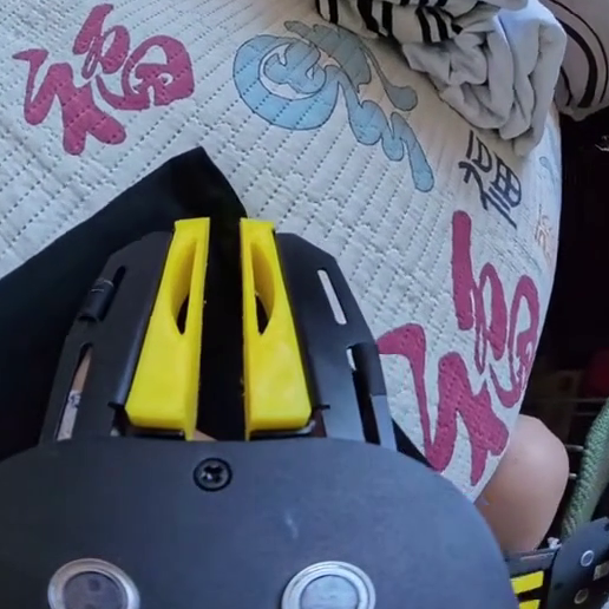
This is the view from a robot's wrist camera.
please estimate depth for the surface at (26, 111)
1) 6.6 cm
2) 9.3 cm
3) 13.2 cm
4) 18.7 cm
3)
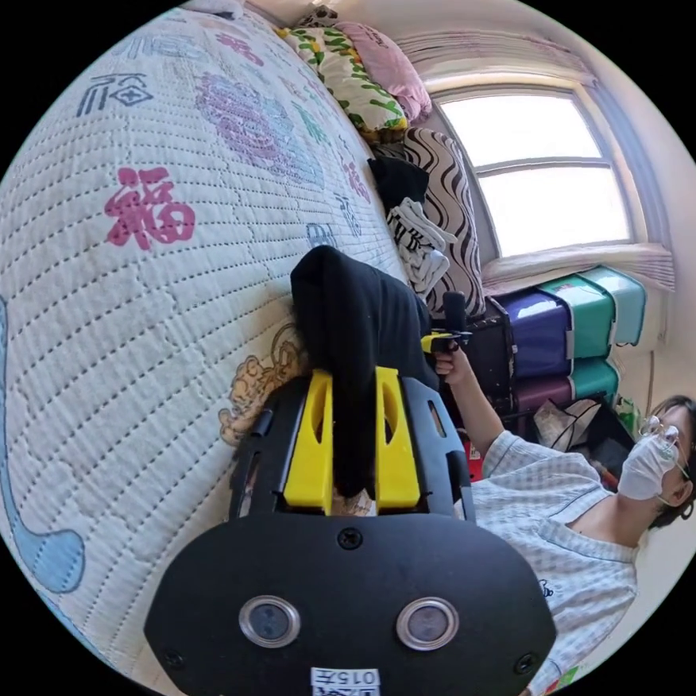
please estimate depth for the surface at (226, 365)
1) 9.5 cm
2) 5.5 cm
1)
